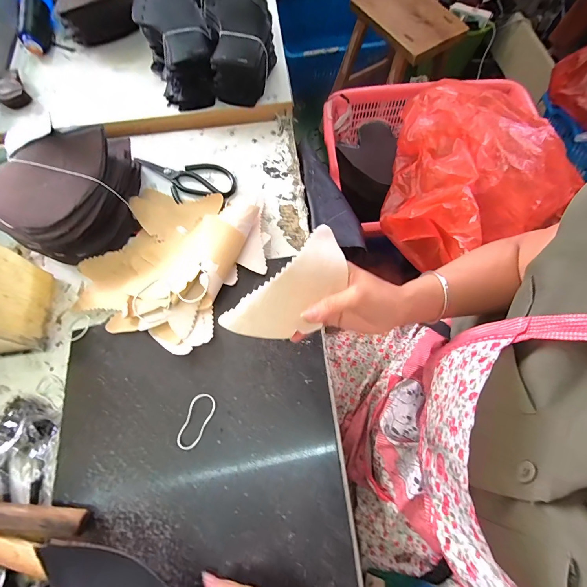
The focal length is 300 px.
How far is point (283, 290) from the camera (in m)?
0.280
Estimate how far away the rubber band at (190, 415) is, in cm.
37.6
